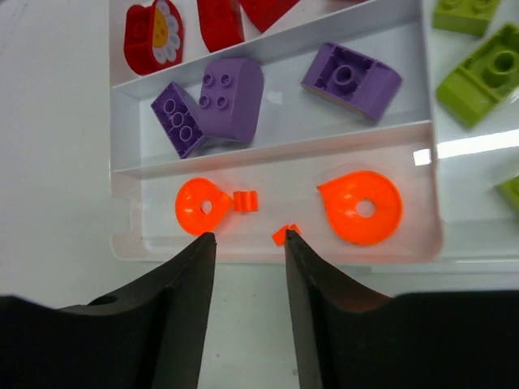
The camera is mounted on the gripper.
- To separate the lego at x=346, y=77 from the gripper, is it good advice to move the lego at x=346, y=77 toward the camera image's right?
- Yes.
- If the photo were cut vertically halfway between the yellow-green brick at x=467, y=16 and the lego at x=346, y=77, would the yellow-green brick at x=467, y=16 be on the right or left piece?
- Right.
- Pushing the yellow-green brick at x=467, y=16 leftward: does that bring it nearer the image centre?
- Yes.
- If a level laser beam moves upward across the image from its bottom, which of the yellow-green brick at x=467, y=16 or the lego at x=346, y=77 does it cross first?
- The lego.
